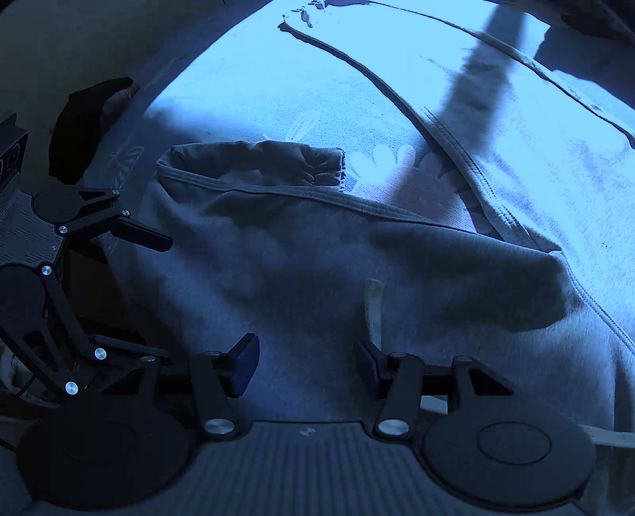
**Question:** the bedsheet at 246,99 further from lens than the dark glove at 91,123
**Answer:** no

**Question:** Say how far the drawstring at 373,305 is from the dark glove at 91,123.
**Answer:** ~32.1in

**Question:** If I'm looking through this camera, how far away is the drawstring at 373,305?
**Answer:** ~7.9in

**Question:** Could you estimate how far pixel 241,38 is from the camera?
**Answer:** ~18.7in

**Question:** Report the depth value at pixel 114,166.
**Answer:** ~18.0in

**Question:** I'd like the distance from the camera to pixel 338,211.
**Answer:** ~9.3in

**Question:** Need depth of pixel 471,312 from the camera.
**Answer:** ~7.0in

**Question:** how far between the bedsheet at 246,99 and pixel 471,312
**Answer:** ~15.2in

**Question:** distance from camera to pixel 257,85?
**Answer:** ~14.4in

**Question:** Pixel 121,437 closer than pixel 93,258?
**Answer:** yes

